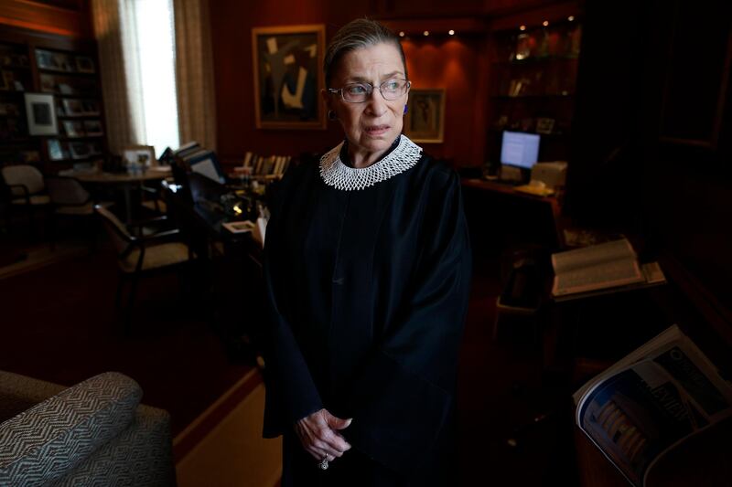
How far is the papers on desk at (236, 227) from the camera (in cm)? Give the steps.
Endpoints: (223, 228), (255, 224)
Physical size ≈ 17.7 cm
Size in pixels = √((255 - 223)² + (228 - 224)²) = 32 px
Focal length ≈ 460 px
Distance = focal length × physical size / size in pixels = 460 × 17.7 / 32 = 254.4 cm
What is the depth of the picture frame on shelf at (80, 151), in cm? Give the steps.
Endpoints: (69, 150), (91, 150)
Physical size ≈ 36.2 cm
Size in pixels = 91 - 69 = 22 px
Distance = focal length × physical size / size in pixels = 460 × 36.2 / 22 = 756.9 cm
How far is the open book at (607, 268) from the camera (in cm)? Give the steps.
Endpoints: (550, 293), (663, 273)
Physical size ≈ 38.7 cm
Size in pixels = √((663 - 550)² + (293 - 273)²) = 115 px
Distance = focal length × physical size / size in pixels = 460 × 38.7 / 115 = 154.8 cm
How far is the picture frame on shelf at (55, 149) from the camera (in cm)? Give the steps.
Endpoints: (55, 138), (55, 160)
Physical size ≈ 34.3 cm
Size in pixels = 160 - 138 = 22 px
Distance = focal length × physical size / size in pixels = 460 × 34.3 / 22 = 717.2 cm
